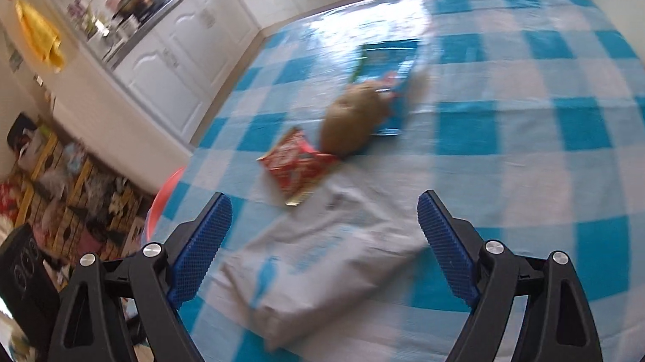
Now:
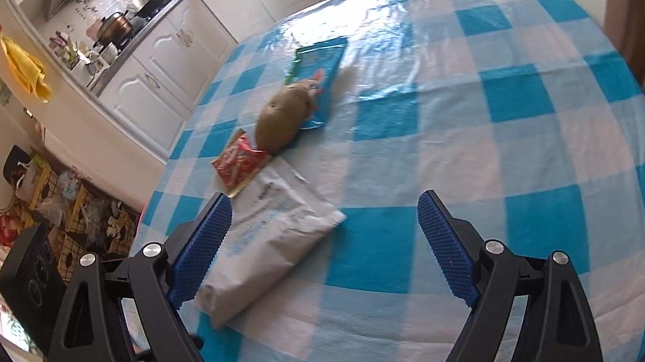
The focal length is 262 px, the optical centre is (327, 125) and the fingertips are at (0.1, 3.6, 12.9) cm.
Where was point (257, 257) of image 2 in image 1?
[332, 277]
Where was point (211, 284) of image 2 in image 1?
[269, 305]
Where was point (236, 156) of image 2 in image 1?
[298, 157]
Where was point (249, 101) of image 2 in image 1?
[300, 94]
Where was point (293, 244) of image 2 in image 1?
[378, 265]
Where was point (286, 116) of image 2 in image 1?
[361, 119]
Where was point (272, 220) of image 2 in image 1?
[349, 236]
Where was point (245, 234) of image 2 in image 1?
[311, 250]
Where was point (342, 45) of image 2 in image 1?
[412, 48]
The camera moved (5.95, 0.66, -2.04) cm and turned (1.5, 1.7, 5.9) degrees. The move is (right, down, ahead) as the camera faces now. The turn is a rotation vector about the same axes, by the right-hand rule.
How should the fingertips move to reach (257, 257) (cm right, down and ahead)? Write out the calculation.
Match in image 1: (332, 277)
Lens distortion: too large to triangulate
Depth ≈ 16.5 cm
Right of the camera ≈ -5.0 cm
Down from the camera ≈ 9.4 cm
Offset = (right, down, depth) - fingertips = (-5.0, 9.4, 16.5) - (0.1, 3.6, 12.9) = (-5.1, 5.8, 3.6) cm
If I closed now, would that point be between the fingertips? no
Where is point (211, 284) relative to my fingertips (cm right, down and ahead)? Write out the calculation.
Match in image 1: (269, 305)
Lens distortion: too large to triangulate
Depth ≈ 15.8 cm
Right of the camera ≈ -8.9 cm
Down from the camera ≈ 12.1 cm
Offset = (right, down, depth) - fingertips = (-8.9, 12.1, 15.8) - (0.1, 3.6, 12.9) = (-9.0, 8.5, 2.9) cm
If I closed now, would that point be between the fingertips? no
